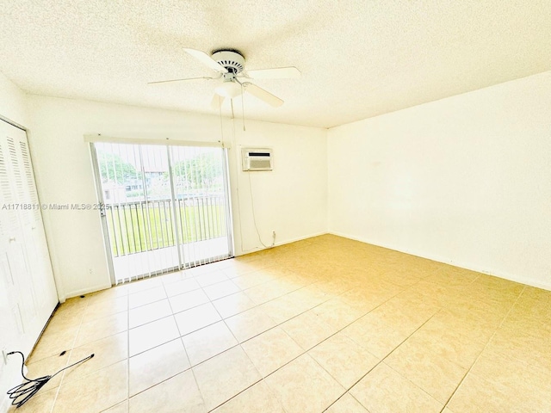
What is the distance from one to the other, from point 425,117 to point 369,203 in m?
1.66

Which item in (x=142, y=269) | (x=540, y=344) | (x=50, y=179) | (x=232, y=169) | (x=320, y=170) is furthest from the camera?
(x=320, y=170)

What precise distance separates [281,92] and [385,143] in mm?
2238

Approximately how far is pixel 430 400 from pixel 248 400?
1.12 m

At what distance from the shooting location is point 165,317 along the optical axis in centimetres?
223

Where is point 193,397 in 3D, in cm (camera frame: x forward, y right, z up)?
(138, -53, -124)

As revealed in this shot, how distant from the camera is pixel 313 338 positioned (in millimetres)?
1852

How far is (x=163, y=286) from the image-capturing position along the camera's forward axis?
284 centimetres

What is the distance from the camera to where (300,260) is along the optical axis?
3557 millimetres

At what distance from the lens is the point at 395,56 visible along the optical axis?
74.4 inches

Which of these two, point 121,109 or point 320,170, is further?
point 320,170

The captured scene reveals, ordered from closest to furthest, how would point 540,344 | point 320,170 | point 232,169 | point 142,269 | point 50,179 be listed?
point 540,344
point 50,179
point 142,269
point 232,169
point 320,170

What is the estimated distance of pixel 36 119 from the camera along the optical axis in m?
2.38

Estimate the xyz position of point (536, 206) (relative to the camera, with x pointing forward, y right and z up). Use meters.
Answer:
(2.46, 3.01, 0.00)

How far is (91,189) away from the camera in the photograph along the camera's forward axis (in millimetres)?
2705

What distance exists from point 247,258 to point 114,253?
191 centimetres

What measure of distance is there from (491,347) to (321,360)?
135cm

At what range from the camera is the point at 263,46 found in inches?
65.4

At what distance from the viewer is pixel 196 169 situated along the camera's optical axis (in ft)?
11.0

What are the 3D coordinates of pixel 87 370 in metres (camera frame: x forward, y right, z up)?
(1.62, -1.43, -1.24)

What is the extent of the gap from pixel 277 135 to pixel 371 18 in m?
2.79

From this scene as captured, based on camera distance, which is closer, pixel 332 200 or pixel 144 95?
pixel 144 95
